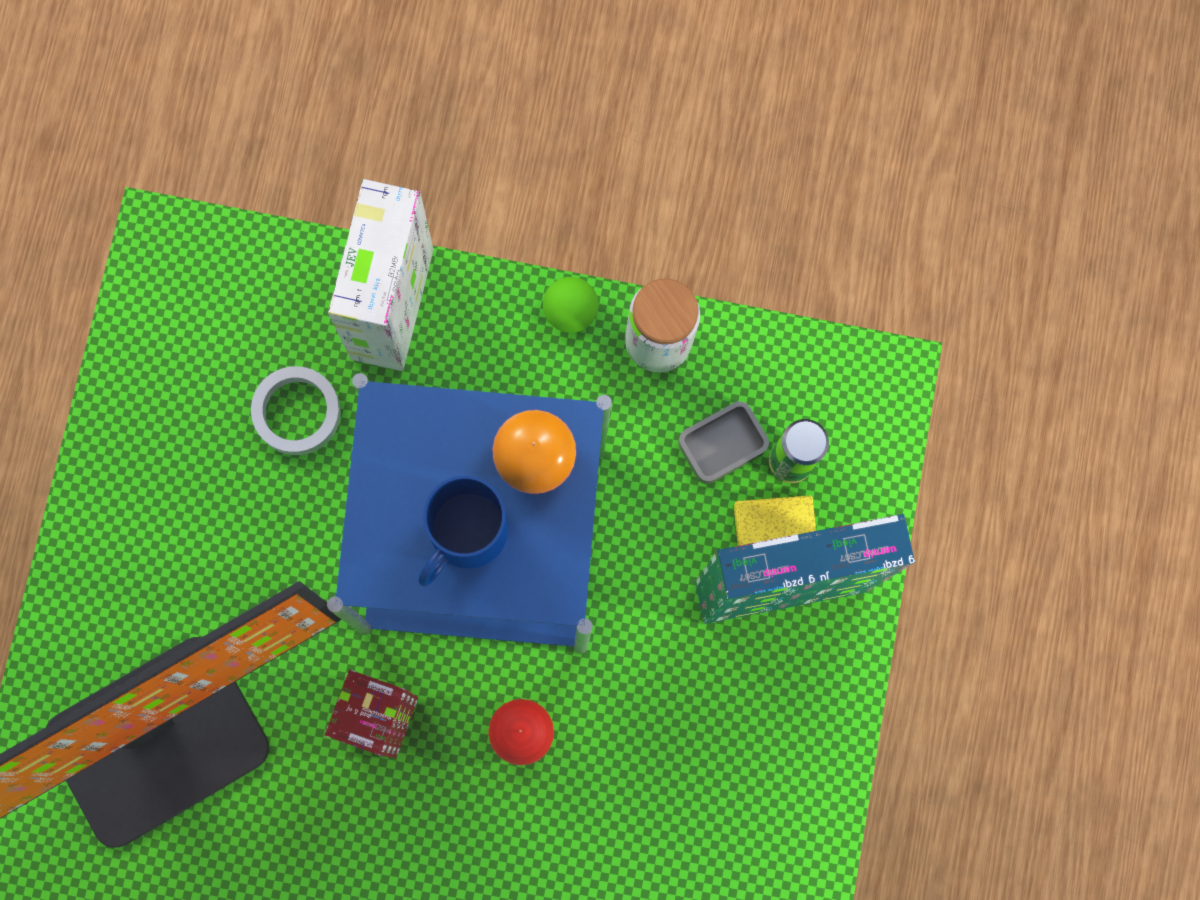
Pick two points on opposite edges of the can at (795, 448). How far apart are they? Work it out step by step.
True size ≈ 5.1 cm
Edges: (781, 436), (816, 465)
Size in pixels = √((816 - 781)² + (465 - 436)²) = 45 px
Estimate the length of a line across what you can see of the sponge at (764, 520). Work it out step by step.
True size ≈ 9.3 cm
Edges: (735, 523), (814, 516)
Size in pixels = √((814 - 735)² + (523 - 516)²) = 79 px
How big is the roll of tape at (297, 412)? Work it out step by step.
True size ≈ 10.7 cm
Edges: (264, 379), (327, 442)
Size in pixels = √((327 - 264)² + (442 - 379)²) = 89 px
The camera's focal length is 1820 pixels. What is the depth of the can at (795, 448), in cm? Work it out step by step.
Depth = focal length × true size / size in pixels = 1820 × 5.1 / 45 = 206.3 cm
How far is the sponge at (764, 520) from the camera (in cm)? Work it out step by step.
Depth = focal length × true size / size in pixels = 1820 × 9.3 / 79 = 214.3 cm
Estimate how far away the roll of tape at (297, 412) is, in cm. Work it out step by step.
Depth = focal length × true size / size in pixels = 1820 × 10.7 / 89 = 218.8 cm
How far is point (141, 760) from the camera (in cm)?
207.9
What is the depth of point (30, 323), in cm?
293.8
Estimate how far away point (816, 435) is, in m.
2.04
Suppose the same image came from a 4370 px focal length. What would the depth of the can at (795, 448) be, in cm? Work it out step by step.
Depth = focal length × true size / size in pixels = 4370 × 5.1 / 45 = 495.3 cm
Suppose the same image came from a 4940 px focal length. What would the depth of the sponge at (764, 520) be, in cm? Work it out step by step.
Depth = focal length × true size / size in pixels = 4940 × 9.3 / 79 = 581.5 cm
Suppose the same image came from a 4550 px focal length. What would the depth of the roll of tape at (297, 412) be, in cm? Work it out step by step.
Depth = focal length × true size / size in pixels = 4550 × 10.7 / 89 = 547.0 cm
